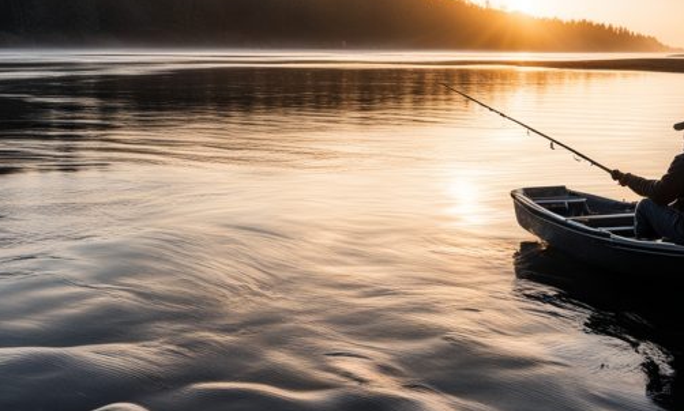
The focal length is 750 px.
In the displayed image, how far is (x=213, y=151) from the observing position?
877 inches

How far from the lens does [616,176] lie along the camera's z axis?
10.4m

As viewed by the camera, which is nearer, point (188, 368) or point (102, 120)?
point (188, 368)

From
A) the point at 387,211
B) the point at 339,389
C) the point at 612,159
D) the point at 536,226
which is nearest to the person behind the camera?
the point at 339,389

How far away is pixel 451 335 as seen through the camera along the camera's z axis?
27.4 ft

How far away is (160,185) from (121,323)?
8642 millimetres

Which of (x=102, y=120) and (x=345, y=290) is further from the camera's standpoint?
(x=102, y=120)

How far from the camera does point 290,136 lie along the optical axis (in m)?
26.1

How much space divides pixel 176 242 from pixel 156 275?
5.80 ft

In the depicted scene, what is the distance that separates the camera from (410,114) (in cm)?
3407

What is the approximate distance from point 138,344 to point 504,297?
14.9ft

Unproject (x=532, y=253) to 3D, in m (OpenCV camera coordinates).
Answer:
(3.07, 0.78, 11.85)

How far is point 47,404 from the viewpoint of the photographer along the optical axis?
6.69 metres

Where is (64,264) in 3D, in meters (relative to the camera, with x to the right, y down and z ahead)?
(-3.90, 0.83, 11.01)

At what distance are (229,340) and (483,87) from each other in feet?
158

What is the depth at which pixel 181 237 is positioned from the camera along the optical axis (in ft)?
41.4

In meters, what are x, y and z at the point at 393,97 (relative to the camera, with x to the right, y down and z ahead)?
(3.07, -6.50, 44.37)

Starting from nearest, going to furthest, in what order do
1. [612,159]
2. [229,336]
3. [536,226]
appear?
1. [229,336]
2. [536,226]
3. [612,159]

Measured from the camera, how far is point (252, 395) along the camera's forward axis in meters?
6.87

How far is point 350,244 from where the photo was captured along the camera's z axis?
40.6 feet

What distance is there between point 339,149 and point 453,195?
7.25 m

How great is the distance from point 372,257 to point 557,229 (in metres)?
2.86

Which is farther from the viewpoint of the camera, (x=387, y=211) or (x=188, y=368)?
(x=387, y=211)
